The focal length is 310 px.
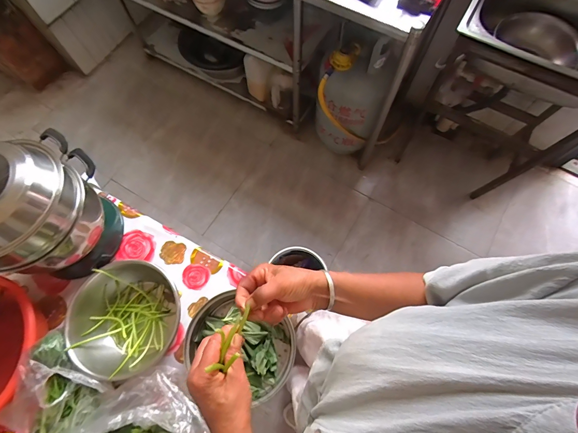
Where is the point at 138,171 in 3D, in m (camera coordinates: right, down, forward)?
(-0.838, -0.251, 1.704)

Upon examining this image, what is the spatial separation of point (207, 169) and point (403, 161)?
1044 millimetres

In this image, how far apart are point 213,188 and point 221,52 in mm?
705

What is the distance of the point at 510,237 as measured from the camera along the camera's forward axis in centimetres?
151.2

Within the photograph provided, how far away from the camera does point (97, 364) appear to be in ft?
2.534

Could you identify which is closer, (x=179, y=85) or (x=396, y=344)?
(x=396, y=344)

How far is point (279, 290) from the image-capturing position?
384 mm

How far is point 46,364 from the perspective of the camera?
2.303 ft

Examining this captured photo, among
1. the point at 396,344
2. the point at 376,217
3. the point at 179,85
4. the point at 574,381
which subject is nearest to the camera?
the point at 574,381

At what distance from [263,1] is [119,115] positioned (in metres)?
1.082

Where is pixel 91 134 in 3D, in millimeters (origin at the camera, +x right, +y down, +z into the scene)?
(-1135, -469, 1764)

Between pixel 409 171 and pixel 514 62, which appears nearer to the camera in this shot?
pixel 514 62

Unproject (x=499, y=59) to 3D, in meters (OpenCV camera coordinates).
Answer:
(0.608, -0.453, 0.888)

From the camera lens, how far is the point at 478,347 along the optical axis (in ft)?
0.822

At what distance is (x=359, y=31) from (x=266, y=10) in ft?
1.779

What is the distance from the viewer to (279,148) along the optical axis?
168.6 centimetres

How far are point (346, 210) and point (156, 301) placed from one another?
0.996 m

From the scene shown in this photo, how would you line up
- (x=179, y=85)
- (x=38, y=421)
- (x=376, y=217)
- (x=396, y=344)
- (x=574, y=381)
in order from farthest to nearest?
(x=179, y=85)
(x=376, y=217)
(x=38, y=421)
(x=396, y=344)
(x=574, y=381)

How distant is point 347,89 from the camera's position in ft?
3.727

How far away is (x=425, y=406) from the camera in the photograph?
0.823 feet

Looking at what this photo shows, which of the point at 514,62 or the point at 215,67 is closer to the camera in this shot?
the point at 514,62

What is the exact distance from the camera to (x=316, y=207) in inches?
60.64

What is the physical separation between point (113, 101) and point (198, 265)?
145.3cm
